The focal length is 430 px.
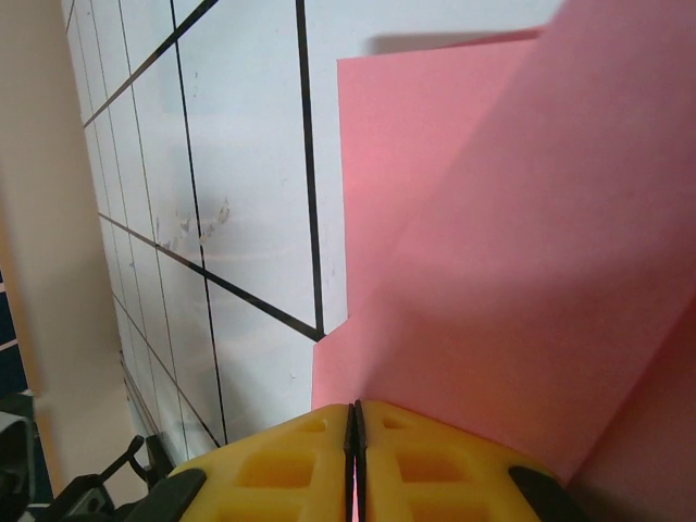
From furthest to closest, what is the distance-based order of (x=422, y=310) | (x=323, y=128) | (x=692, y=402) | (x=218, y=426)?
(x=218, y=426) > (x=323, y=128) > (x=422, y=310) > (x=692, y=402)

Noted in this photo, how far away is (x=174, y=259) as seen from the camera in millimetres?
241

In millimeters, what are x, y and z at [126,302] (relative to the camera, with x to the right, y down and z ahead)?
(-228, 38, 442)

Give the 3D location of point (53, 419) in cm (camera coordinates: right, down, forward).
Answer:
(-39.8, 20.8, 57.6)

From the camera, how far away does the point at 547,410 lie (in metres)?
0.062

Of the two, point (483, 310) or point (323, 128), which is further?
point (323, 128)

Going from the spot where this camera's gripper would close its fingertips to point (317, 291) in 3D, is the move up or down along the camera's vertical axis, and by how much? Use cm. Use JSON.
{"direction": "up", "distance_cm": 2.7}

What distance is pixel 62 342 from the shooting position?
1.839ft

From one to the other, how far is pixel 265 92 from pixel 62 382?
613 millimetres

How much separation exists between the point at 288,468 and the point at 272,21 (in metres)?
0.104

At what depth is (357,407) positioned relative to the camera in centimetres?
8.5

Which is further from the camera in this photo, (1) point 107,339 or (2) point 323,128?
(1) point 107,339

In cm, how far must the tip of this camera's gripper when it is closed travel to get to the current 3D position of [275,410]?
7.0

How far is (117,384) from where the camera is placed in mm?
609

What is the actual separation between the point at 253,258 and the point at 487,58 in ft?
0.339

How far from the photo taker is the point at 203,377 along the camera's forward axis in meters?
0.232

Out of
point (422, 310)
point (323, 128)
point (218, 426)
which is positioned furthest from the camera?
point (218, 426)

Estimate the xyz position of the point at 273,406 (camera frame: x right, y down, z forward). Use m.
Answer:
(-0.027, 0.051, 0.156)

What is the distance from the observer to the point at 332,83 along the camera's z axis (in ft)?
0.308

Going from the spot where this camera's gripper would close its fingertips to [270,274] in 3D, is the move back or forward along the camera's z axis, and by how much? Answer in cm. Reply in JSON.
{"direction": "forward", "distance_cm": 4.5}

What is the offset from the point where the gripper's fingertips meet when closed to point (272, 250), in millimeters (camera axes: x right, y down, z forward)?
(-25, -39, 40)

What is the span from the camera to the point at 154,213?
0.262m

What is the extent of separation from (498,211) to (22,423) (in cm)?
16.5

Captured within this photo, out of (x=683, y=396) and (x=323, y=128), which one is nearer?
(x=683, y=396)

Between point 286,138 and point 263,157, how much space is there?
1.5cm

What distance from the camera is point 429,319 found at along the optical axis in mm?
78

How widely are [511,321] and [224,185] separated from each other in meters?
0.122
